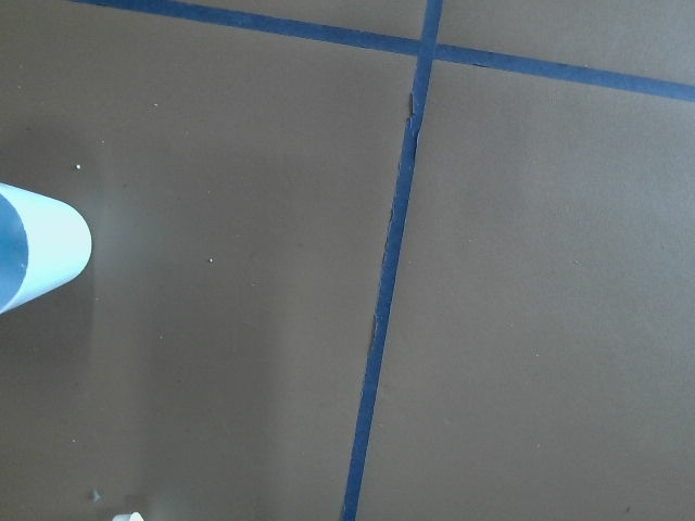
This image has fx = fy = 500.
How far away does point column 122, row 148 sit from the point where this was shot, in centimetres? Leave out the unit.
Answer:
33.0
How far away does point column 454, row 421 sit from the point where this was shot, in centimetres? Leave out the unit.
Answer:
34.7
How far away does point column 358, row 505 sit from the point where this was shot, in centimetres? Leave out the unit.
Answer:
35.2
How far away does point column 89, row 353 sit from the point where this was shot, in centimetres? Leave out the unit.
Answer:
34.2
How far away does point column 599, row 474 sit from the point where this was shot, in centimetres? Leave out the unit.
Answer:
35.1
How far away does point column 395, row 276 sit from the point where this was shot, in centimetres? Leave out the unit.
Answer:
33.8
